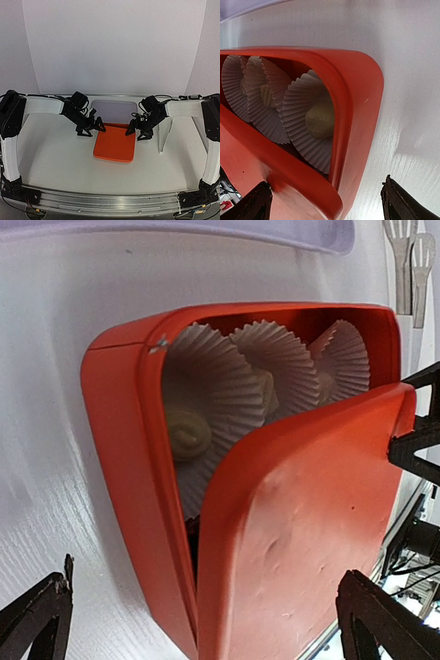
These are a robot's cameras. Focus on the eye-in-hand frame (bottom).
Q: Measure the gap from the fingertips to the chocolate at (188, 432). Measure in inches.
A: 2.7 inches
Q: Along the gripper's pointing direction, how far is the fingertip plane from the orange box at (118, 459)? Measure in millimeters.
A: 32 millimeters
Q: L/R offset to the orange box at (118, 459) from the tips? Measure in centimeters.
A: 3.1 centimeters to the left
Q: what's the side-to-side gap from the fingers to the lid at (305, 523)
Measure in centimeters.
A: 3.8 centimeters to the right
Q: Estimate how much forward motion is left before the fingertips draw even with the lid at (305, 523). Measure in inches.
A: 0.9 inches
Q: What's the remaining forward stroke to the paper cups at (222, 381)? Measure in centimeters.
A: 7.0 centimeters
